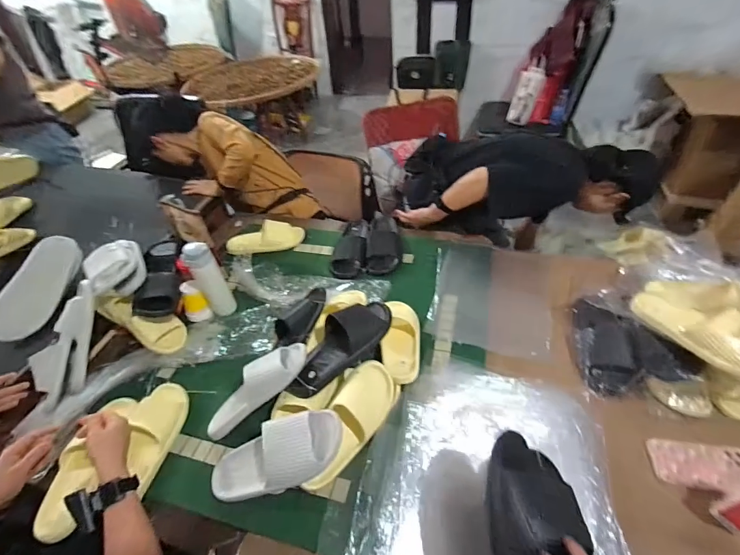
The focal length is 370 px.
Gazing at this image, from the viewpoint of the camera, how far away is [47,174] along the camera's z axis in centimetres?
141.3

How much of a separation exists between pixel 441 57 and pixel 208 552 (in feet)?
7.768

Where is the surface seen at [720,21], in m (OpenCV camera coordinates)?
(1.476, -1.076, 1.556)

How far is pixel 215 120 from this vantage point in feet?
3.826

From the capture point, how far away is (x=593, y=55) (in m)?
1.685

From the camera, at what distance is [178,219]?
40.85 inches

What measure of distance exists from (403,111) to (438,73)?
85.5cm

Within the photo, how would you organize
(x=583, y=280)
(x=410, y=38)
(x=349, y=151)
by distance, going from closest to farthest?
(x=583, y=280), (x=410, y=38), (x=349, y=151)

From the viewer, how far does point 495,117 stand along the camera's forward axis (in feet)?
7.153

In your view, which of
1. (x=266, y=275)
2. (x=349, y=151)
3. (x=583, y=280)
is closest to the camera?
(x=583, y=280)

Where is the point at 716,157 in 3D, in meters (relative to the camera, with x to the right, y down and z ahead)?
(1.489, -0.514, 1.591)

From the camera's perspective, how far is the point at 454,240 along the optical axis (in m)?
1.123

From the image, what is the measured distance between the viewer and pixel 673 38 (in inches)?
63.65

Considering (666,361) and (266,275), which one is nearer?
(666,361)

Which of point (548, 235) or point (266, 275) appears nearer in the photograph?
point (266, 275)

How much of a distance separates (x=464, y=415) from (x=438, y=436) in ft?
0.225

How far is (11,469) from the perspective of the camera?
0.632 metres

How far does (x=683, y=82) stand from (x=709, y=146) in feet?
1.202

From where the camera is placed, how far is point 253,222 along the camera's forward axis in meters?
1.334

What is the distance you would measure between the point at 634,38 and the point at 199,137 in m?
1.918

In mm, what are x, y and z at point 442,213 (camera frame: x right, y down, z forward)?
(214, -188, 1092)

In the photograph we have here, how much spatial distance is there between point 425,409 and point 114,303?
0.802m

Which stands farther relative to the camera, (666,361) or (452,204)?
(452,204)
